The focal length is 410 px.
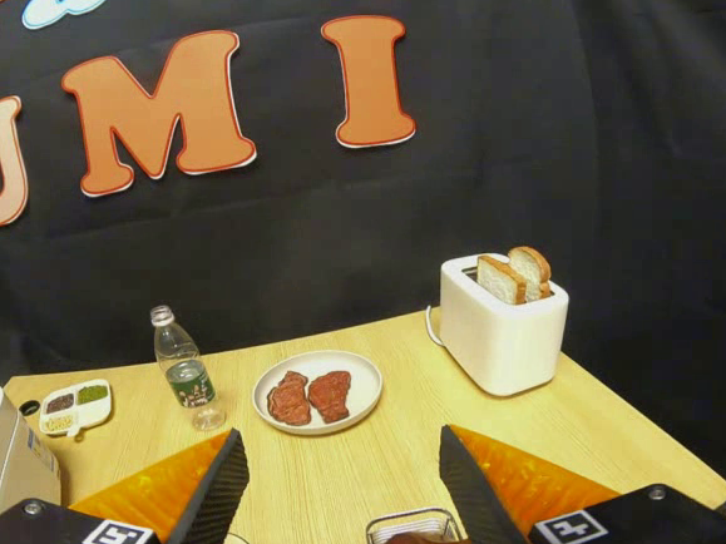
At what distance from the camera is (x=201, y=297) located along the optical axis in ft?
2.671

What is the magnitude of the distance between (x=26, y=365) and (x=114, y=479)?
0.683 meters

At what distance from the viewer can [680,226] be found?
0.677 m

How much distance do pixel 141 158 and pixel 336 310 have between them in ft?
1.825

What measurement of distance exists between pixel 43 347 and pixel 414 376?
2.996 feet

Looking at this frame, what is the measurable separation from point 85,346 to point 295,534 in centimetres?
74.3

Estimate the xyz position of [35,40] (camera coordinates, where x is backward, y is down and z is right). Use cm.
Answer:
(-49.7, -55.4, -68.5)

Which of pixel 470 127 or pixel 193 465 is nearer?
pixel 193 465

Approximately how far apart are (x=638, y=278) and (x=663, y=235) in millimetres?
148

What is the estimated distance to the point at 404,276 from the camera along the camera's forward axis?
90.9cm

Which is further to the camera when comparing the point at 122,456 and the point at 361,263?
the point at 361,263

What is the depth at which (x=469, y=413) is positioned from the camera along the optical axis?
526mm

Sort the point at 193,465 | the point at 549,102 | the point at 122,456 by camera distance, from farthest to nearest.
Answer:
the point at 549,102 > the point at 122,456 > the point at 193,465

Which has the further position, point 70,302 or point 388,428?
point 70,302

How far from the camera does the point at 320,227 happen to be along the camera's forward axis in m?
0.820

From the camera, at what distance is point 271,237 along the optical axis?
2.630ft

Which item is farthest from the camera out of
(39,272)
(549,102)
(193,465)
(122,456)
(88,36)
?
(549,102)

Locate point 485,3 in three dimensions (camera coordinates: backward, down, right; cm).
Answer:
(-69.9, -68.9, 29.7)

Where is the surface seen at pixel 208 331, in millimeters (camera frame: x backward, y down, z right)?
(-848, 154, -342)

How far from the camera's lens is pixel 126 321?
791 mm

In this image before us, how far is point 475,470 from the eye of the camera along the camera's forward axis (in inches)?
4.23

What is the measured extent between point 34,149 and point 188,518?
0.894 m

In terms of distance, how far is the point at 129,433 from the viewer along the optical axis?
1.743 ft
